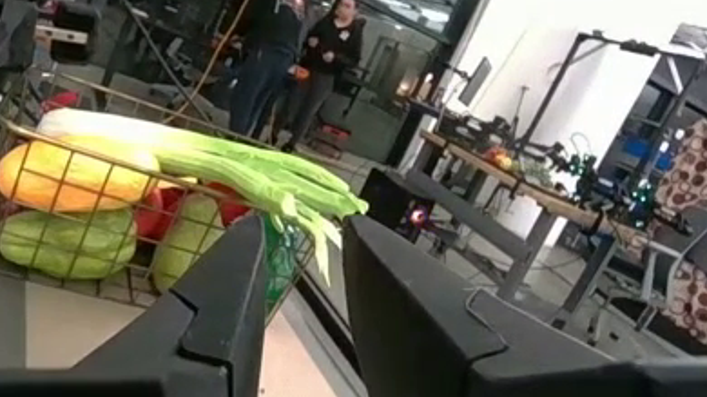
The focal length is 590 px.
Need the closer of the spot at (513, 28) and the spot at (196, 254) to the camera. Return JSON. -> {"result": "spot at (196, 254)"}
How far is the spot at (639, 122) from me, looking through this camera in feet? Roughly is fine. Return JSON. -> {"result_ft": 14}
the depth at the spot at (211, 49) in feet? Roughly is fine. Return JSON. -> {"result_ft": 13}
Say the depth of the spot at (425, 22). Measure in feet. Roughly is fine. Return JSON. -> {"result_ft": 17}
